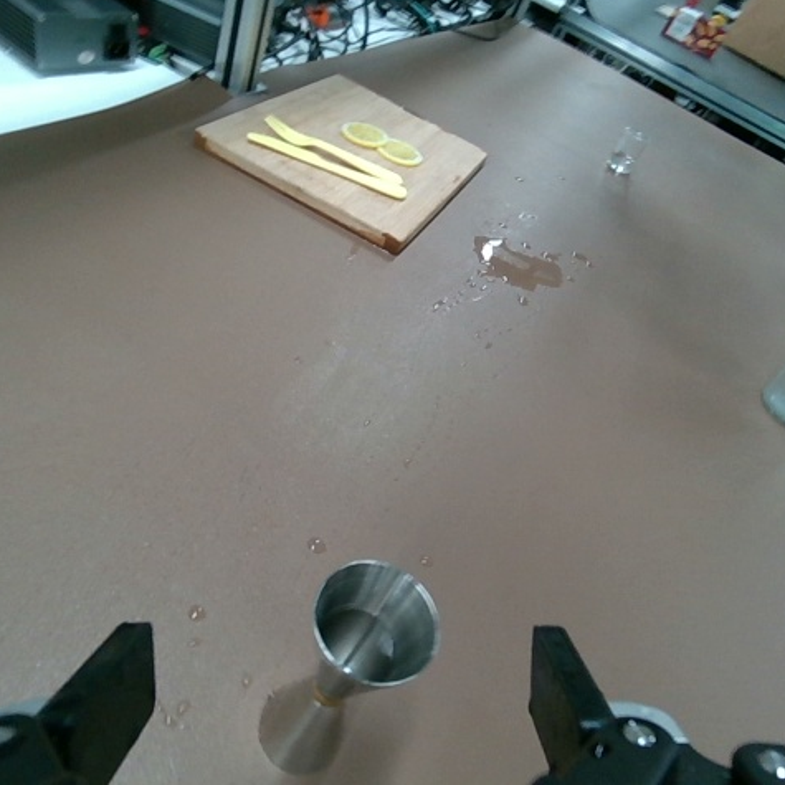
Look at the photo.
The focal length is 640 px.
how far r the fingers from the steel jigger
Answer in centimeters. Digits only. Write "unknown" for anything that's not in the picture.
9.7
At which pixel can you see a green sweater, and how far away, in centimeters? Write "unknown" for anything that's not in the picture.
unknown
